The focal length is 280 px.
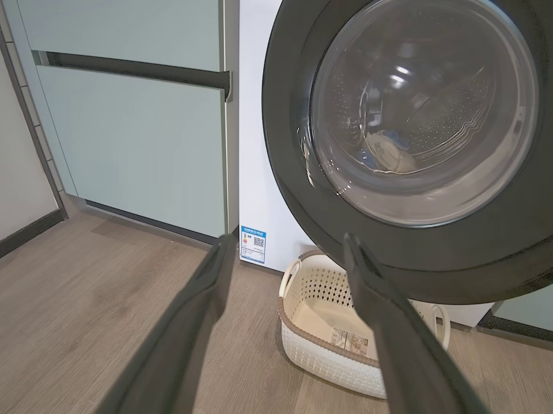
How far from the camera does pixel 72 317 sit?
26.46 inches

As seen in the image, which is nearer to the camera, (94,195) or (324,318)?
(324,318)

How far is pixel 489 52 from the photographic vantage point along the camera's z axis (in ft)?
1.166

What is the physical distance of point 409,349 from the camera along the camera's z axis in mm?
60

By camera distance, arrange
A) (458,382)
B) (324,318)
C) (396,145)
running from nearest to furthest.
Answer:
(458,382) < (396,145) < (324,318)

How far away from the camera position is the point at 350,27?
1.347 ft

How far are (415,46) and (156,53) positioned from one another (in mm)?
459

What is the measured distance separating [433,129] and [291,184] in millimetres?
265

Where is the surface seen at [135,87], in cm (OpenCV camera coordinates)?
(-29.7, -25.2, 59.4)

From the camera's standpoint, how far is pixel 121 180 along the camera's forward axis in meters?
0.775

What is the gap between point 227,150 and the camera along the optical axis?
60.1cm

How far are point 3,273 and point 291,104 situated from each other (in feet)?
2.961

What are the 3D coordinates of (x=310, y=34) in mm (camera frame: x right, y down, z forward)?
(51, -262, 416)

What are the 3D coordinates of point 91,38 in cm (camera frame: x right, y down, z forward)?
(-37.7, -34.3, 56.4)

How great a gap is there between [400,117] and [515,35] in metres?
0.180

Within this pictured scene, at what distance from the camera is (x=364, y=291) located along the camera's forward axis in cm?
7.6

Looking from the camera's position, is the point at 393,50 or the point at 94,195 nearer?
the point at 393,50

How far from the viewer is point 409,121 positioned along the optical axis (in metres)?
0.458

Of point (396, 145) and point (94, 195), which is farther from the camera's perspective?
point (94, 195)

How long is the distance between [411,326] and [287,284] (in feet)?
1.725

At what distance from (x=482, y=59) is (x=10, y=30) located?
97.5 cm

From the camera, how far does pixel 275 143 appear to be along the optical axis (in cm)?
51.2

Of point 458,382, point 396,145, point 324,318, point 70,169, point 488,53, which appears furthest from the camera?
point 70,169
